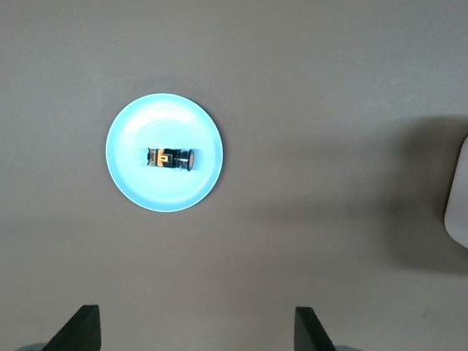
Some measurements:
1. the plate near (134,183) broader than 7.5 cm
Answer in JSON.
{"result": true}
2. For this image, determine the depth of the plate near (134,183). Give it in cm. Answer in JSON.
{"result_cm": 54.6}
